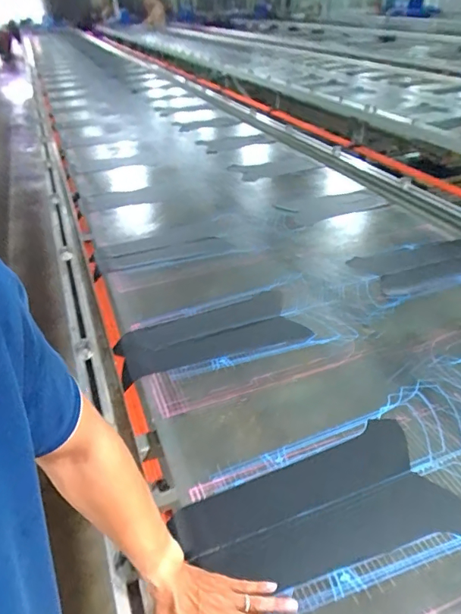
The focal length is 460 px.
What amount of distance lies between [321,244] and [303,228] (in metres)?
0.152

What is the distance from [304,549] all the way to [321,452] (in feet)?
0.604

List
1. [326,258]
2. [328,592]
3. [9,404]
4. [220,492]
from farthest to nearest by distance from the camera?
[326,258]
[220,492]
[328,592]
[9,404]

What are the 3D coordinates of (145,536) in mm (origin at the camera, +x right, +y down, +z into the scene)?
(-105, 282, 562)

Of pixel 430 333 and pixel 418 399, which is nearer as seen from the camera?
pixel 418 399

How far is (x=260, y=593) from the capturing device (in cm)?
62.5

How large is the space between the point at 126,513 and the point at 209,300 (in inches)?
30.33

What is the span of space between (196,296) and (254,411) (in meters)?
0.533

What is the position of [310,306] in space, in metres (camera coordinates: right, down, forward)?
(0.216, -0.001, 1.235)

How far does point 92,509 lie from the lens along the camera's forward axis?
53.7 cm

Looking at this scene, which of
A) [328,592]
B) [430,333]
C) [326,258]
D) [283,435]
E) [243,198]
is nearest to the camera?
[328,592]

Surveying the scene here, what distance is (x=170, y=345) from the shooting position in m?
1.168

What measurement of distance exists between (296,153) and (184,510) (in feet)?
8.069

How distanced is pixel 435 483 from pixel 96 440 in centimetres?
59.6

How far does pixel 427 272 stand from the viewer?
51.68 inches

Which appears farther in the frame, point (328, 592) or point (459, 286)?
point (459, 286)

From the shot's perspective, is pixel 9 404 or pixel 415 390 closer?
pixel 9 404

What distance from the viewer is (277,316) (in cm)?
120.1

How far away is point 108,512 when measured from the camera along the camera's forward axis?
54.0cm

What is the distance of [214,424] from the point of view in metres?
0.912

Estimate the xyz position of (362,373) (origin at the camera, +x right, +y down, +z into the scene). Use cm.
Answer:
(29.9, 15.0, 103.4)

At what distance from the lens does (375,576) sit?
65.2 cm

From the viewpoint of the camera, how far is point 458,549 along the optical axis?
681 mm
